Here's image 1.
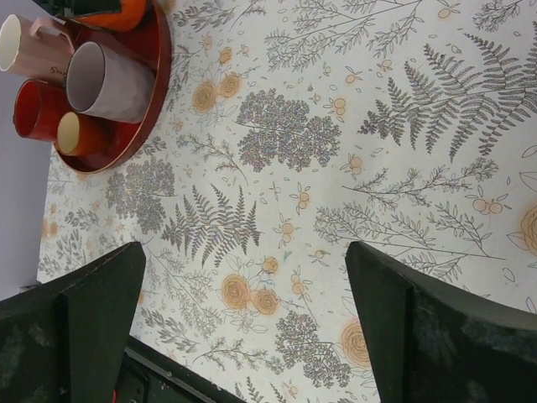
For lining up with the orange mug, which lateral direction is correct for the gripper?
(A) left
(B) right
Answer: A
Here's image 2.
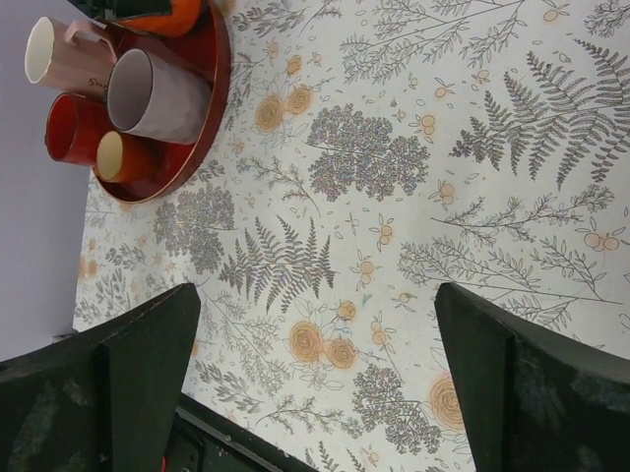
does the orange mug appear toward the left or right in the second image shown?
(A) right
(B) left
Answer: B
